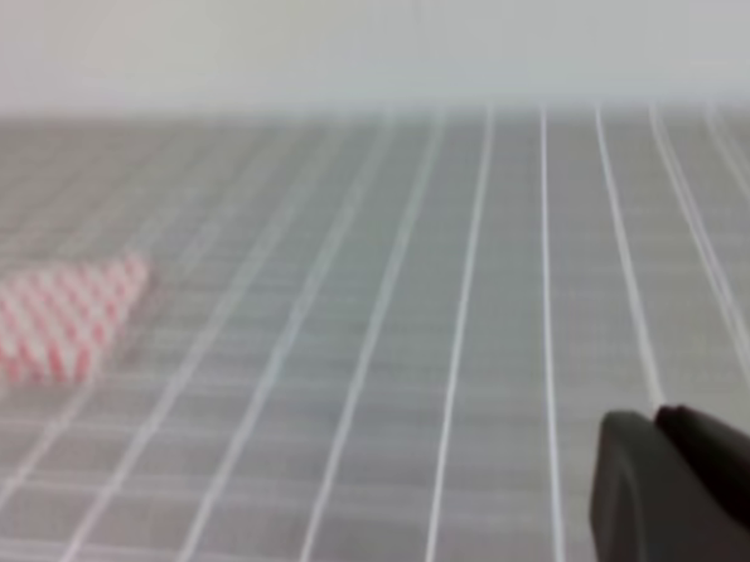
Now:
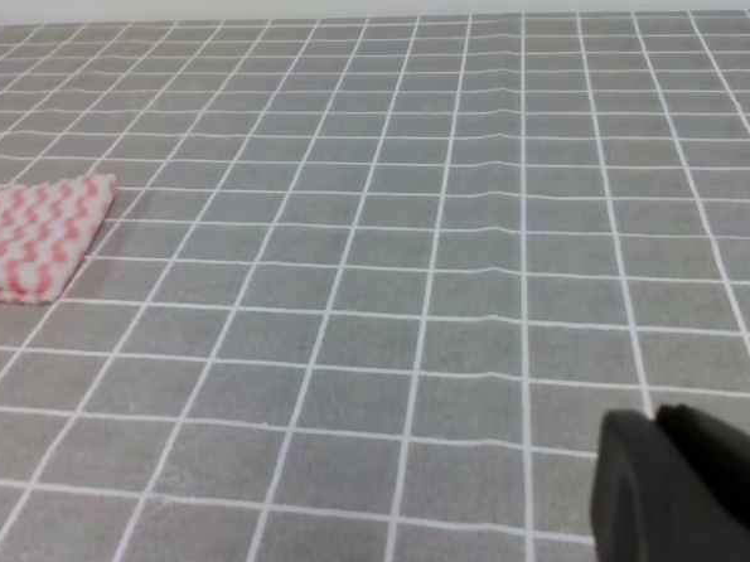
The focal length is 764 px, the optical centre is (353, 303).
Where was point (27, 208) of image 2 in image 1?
[67, 287]
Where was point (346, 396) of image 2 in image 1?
[372, 475]
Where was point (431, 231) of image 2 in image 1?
[452, 316]
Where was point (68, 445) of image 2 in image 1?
[104, 518]
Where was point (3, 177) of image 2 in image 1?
[42, 258]
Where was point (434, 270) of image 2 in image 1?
[455, 353]
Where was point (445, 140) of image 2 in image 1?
[463, 230]
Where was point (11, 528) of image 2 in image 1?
out of view
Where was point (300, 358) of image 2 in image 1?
[328, 437]
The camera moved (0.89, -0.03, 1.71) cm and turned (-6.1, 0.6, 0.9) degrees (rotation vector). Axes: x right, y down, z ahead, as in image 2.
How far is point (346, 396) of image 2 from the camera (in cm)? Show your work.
Match in image 1: (372, 475)
Lens distortion: small
Corrected for the turn = (372, 475) rotated by (6.1, -0.6, -0.9) degrees = (366, 391)
Disparity in x = 366 - 346 = 20 px
Pixels from centre = 366 - 353 = 13 px
Depth = (focal length · move right - pixels from centre · move ahead) / disparity = (764 · 0.89 - 13 · 1.71) / 20 = (679.96 - 22.23) / 20 = 657.73 / 20 = 32.9 cm
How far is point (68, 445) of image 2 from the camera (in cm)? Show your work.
Match in image 1: (104, 518)
Lens distortion: small
Corrected for the turn = (104, 518) rotated by (6.1, -0.6, -0.9) degrees = (104, 437)
Disparity in x = 104 - 68 = 36 px
Pixels from centre = 104 - 353 = -249 px
Depth = (focal length · move right - pixels from centre · move ahead) / disparity = (764 · 0.89 - (-249) · 1.71) / 36 = (679.96 - (-425.79)) / 36 = 1105.75 / 36 = 30.7 cm
